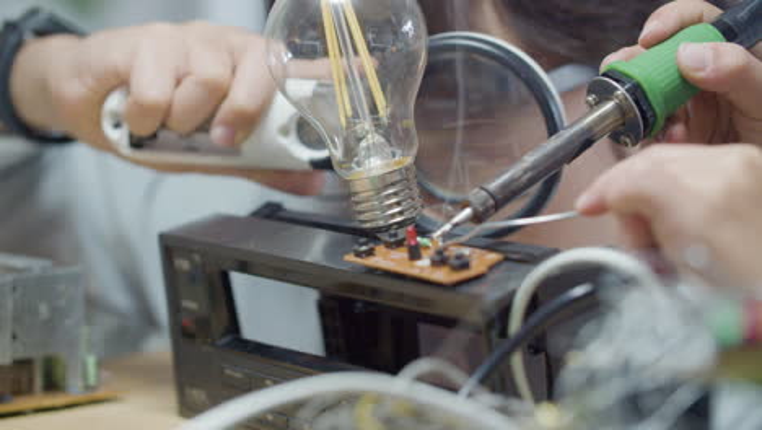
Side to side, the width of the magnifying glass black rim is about 9 cm.
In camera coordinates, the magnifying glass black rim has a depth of 60 cm.
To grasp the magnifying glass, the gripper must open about 10 cm.
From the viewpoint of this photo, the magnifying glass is 64 cm away.
